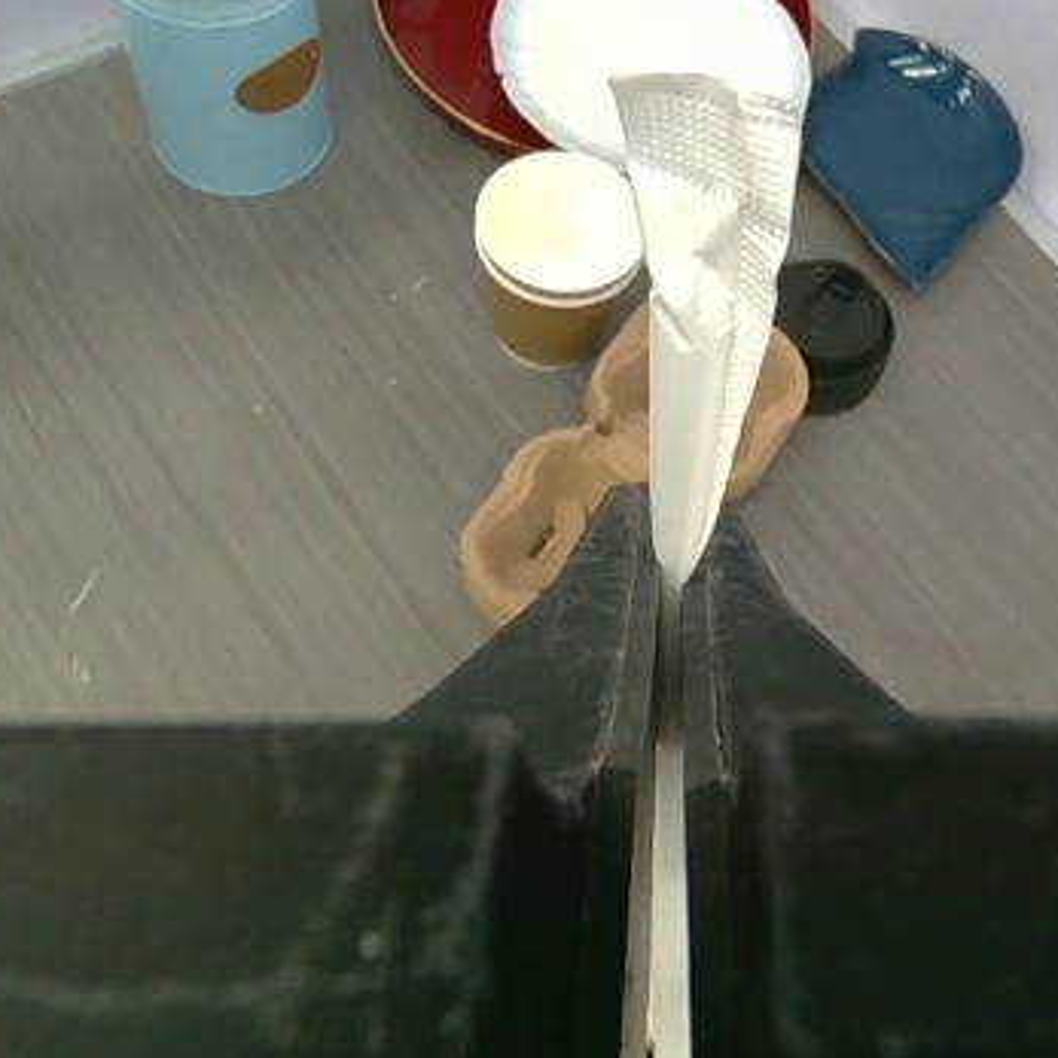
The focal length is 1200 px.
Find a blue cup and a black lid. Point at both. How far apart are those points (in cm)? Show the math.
Blue cup: pixel (224, 62), depth ≈ 61.7 cm
Black lid: pixel (833, 315), depth ≈ 69.2 cm
Offset in the image plane ≈ 34.9 cm
Depth offset = 69.2 - 61.7 = 7.5 cm
Total distance = sqrt(offset in the image plane^2 + depth offset^2) = sqrt(34.9^2 + 7.5^2) = 35.7 cm
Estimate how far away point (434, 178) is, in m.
0.742
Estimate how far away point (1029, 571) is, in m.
0.683
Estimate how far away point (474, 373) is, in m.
0.680
